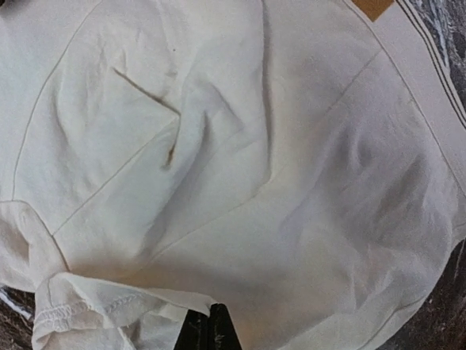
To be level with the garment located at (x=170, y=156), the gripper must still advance 0.023 m.
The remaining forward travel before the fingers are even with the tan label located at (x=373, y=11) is 0.048 m.
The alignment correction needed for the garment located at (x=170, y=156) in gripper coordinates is 0.012 m left and 0.059 m up.
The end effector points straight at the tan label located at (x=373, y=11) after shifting 0.073 m right and 0.121 m up.
